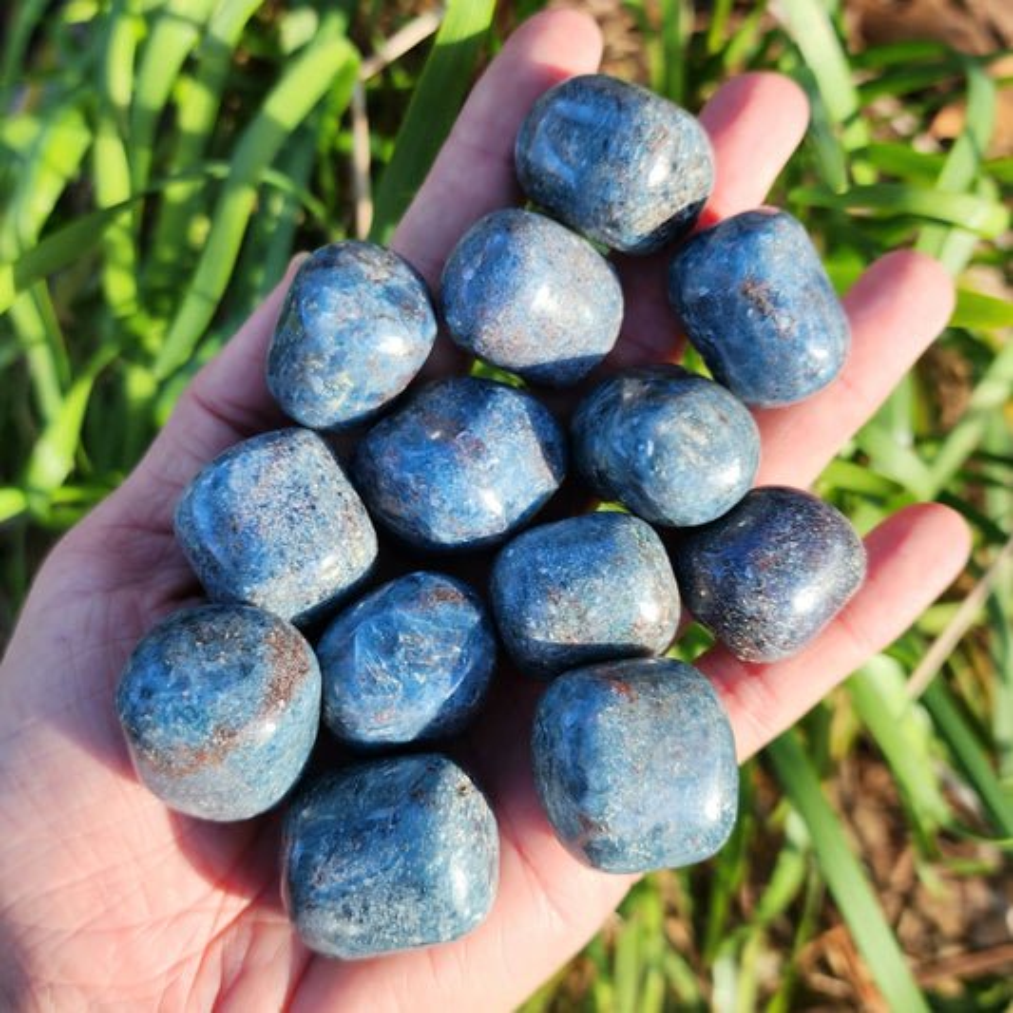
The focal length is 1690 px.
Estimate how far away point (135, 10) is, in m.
0.302
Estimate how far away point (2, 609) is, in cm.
35.2
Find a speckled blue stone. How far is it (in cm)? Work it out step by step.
Position in the image: (388, 858)
Endpoints: (284, 896), (495, 820)
Apparent size = sqrt((495 - 284)^2 + (896 - 820)^2) = 224 px
True size ≈ 3.3 cm
Depth = focal length * true size / apparent size = 1690 * 3.3 / 224 = 24.9 cm
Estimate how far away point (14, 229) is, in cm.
30.9
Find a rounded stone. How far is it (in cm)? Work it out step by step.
Position in the image: (635, 764)
Endpoints: (588, 666), (687, 863)
Apparent size = sqrt((687 - 588)^2 + (863 - 666)^2) = 220 px
True size ≈ 3.2 cm
Depth = focal length * true size / apparent size = 1690 * 3.2 / 220 = 24.6 cm
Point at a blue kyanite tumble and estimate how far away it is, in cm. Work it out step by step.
Position in the image: (221, 709)
Endpoints: (204, 818), (236, 605)
Apparent size = sqrt((236 - 204)^2 + (818 - 605)^2) = 215 px
True size ≈ 3.1 cm
Depth = focal length * true size / apparent size = 1690 * 3.1 / 215 = 24.4 cm
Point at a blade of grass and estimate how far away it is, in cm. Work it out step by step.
Position in the image: (246, 179)
Endpoints: (158, 377), (337, 38)
Apparent size = sqrt((337 - 158)^2 + (377 - 38)^2) = 383 px
True size ≈ 6.8 cm
Depth = focal length * true size / apparent size = 1690 * 6.8 / 383 = 30.0 cm
